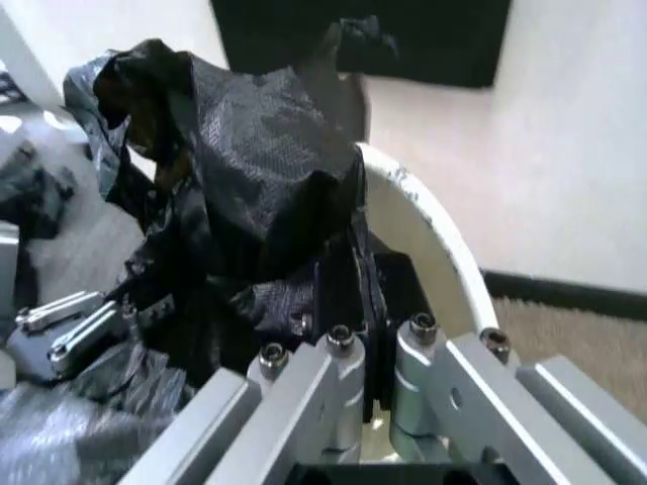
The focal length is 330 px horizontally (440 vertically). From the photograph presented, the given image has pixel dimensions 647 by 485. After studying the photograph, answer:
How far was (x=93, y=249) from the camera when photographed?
2.848 feet

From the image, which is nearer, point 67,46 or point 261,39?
point 261,39

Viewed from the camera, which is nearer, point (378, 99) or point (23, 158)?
point (378, 99)

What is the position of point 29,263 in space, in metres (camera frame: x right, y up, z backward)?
(-0.769, -0.038, -0.863)

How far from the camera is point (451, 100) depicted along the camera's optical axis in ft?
1.379

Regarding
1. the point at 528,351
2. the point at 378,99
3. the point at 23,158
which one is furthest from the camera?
the point at 23,158

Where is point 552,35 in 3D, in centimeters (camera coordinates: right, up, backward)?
(24.7, 16.6, -34.4)

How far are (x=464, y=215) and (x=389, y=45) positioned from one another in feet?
0.867

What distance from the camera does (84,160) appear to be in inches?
43.09

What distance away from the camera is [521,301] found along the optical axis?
0.604 meters

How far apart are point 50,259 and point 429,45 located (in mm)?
1012

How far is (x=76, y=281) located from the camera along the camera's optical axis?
2.696 ft

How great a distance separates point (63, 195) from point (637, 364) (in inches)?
51.77

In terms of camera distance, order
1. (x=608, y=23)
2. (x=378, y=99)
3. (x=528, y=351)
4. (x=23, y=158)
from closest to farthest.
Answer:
(x=608, y=23), (x=378, y=99), (x=528, y=351), (x=23, y=158)

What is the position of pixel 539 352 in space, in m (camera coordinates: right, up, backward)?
(0.375, -0.138, -0.555)

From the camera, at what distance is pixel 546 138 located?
16.34 inches

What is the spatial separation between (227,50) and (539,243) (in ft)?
1.674

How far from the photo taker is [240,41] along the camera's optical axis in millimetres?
393

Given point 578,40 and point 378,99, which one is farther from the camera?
point 378,99

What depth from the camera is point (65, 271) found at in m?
0.844

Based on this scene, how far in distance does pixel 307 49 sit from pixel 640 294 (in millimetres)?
595

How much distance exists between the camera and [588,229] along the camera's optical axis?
0.478 metres

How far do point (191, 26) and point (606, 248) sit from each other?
2.145 feet
